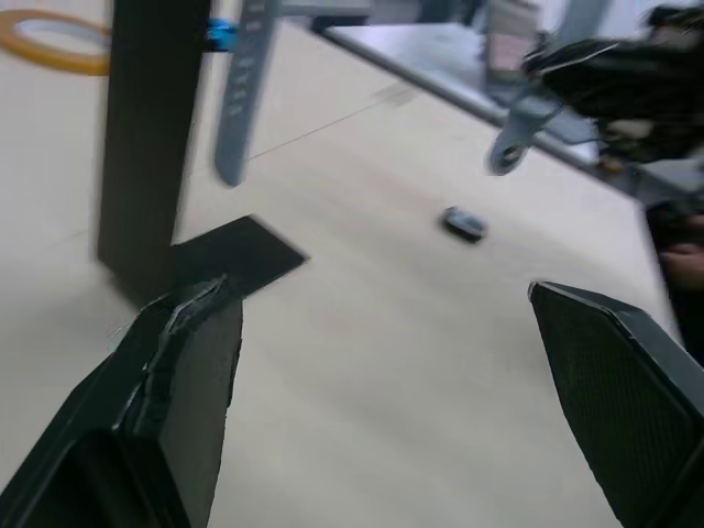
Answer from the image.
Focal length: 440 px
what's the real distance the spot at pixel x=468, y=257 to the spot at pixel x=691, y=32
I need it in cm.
Approx. 19.4 centimeters
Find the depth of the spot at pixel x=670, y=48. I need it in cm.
Approx. 16.9 centimeters
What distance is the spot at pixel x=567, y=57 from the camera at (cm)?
Approx. 17.0 centimeters
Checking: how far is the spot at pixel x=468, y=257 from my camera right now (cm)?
Approx. 34.1 centimeters
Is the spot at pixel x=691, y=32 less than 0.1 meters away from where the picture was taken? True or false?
False
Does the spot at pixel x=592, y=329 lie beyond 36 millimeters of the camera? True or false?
True
